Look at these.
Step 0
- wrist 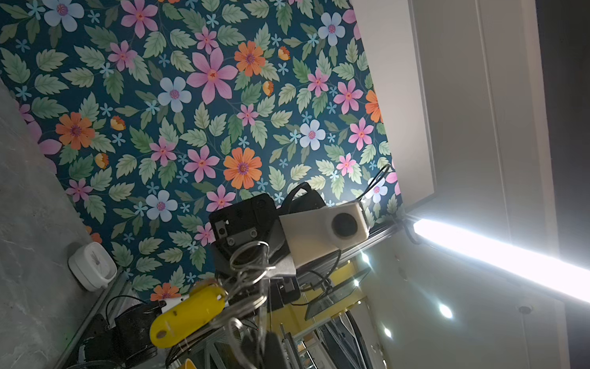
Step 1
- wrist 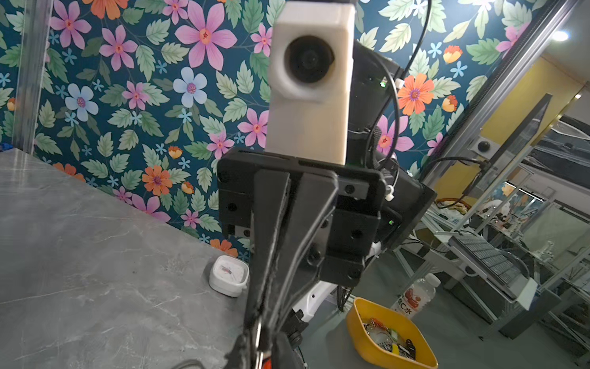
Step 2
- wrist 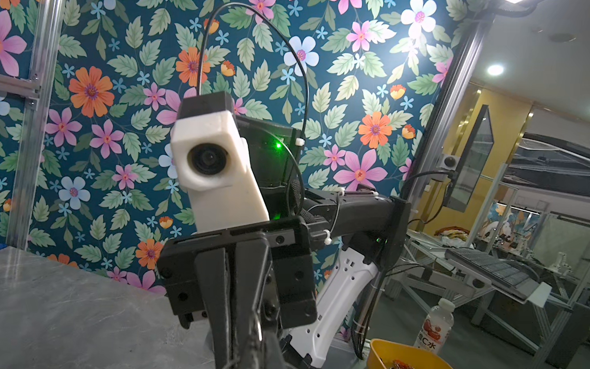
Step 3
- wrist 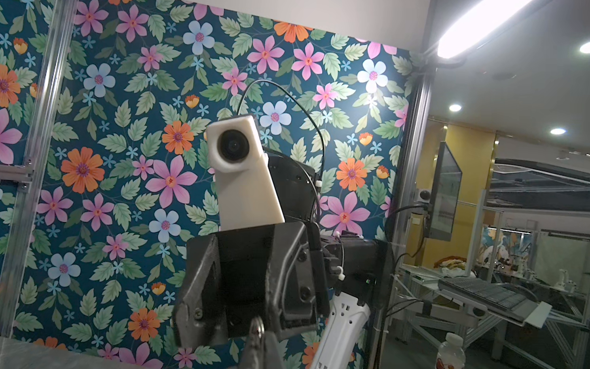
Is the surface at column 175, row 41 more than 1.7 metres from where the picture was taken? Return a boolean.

False

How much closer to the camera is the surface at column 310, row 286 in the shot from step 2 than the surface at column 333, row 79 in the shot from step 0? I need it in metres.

0.677

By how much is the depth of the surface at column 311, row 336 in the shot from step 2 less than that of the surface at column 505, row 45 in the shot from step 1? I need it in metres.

0.215

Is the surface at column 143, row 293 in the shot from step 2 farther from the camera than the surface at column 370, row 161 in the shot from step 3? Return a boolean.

False

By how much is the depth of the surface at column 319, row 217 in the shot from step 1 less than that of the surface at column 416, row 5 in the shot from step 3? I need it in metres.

0.849

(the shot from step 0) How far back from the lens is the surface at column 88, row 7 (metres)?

0.616

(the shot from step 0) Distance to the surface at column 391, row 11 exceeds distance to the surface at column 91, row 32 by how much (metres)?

0.368

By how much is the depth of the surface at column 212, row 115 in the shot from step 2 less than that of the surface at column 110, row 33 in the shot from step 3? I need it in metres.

0.577

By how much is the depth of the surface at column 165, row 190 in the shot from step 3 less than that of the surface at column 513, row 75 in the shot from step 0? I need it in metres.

1.002

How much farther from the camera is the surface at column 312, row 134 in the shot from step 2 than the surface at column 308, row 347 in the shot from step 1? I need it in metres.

0.111

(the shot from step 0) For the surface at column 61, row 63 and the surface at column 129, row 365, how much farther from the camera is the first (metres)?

0.193

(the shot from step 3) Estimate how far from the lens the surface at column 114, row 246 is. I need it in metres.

0.685

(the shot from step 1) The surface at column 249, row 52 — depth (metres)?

0.638

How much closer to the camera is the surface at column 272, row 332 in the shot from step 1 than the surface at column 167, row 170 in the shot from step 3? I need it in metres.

0.624

